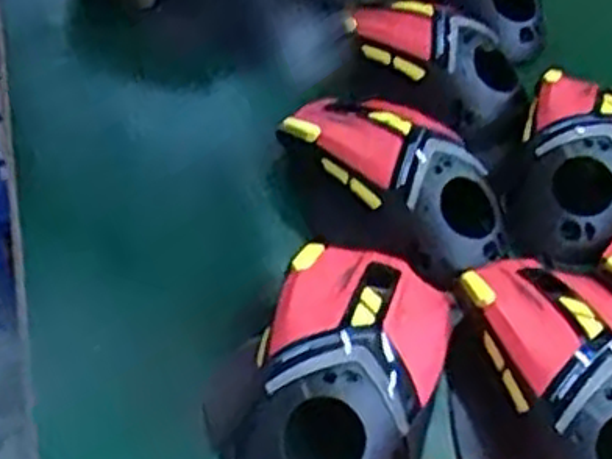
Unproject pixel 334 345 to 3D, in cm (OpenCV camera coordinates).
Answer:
(1.0, 3.9, 32.2)

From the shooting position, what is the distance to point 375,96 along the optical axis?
47.2cm

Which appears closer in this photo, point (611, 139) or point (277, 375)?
point (277, 375)

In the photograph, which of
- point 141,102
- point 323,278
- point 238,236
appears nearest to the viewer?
point 323,278

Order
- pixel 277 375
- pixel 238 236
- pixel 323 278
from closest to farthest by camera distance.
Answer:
pixel 277 375 → pixel 323 278 → pixel 238 236

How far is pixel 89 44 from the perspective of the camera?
49.6 centimetres

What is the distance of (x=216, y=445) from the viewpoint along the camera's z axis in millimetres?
331

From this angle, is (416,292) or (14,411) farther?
(14,411)

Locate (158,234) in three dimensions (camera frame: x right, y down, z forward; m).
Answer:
(-0.064, 0.002, 0.418)

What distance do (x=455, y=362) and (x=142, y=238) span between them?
0.15 metres

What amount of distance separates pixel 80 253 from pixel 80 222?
0.02m

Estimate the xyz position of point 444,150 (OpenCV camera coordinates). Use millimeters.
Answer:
(58, -33, 407)

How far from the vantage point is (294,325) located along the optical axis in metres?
0.33

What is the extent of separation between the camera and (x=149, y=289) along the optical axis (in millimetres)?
397

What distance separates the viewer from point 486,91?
0.47 meters

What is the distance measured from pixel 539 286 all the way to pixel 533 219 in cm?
6.5

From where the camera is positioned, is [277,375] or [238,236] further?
[238,236]

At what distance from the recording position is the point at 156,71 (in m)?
0.47

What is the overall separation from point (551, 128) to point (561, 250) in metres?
0.07

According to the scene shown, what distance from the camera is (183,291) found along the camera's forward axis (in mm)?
395

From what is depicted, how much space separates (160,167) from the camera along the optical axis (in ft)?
1.44

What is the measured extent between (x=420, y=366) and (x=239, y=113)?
162 millimetres

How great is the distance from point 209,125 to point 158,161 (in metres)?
0.03
